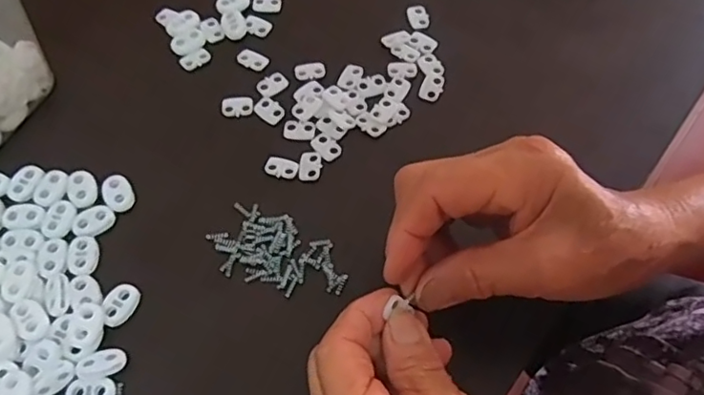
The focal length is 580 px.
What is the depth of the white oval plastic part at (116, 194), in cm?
32.6
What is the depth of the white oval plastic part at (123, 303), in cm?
30.0
